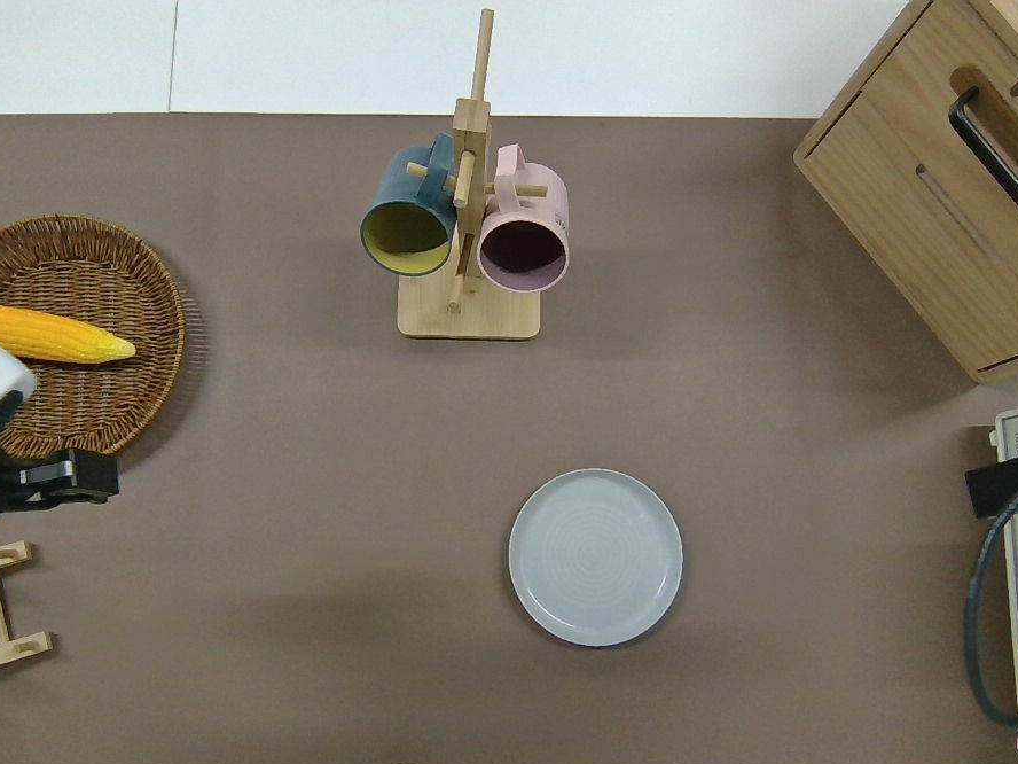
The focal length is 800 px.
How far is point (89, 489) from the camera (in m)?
0.528
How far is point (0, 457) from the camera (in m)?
0.480
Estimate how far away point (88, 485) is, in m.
0.519
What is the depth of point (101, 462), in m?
0.549
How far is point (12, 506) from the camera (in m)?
0.513
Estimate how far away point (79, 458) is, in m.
0.515
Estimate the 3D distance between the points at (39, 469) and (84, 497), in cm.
5.2
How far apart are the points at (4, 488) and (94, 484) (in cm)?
5.8
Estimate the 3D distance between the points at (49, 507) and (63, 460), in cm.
4.9
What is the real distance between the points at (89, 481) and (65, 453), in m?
0.025
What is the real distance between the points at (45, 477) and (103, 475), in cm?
4.9
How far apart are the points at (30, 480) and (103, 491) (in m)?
0.048
